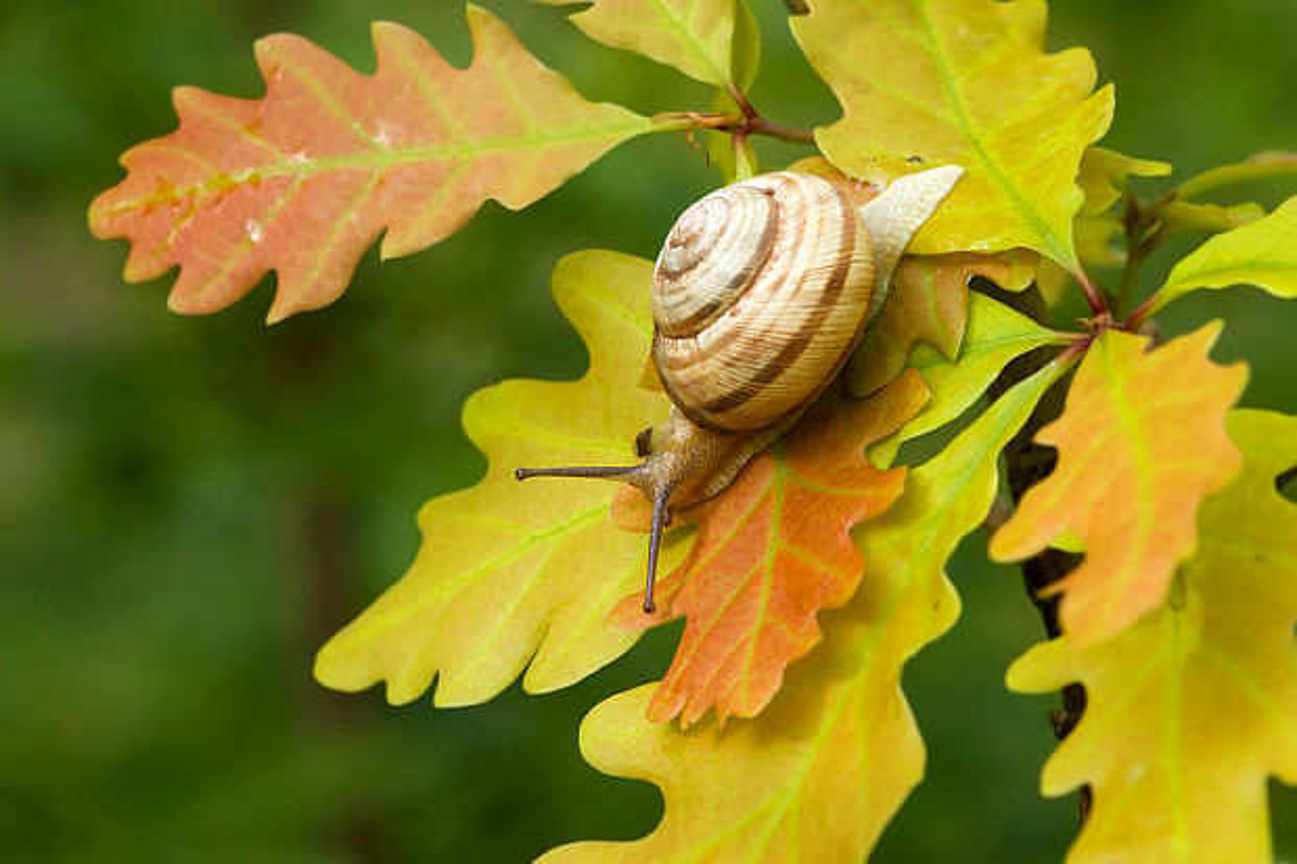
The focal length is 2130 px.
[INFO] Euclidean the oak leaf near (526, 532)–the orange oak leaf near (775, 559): 2.7 cm.
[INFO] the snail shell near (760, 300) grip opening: 2.2 cm.
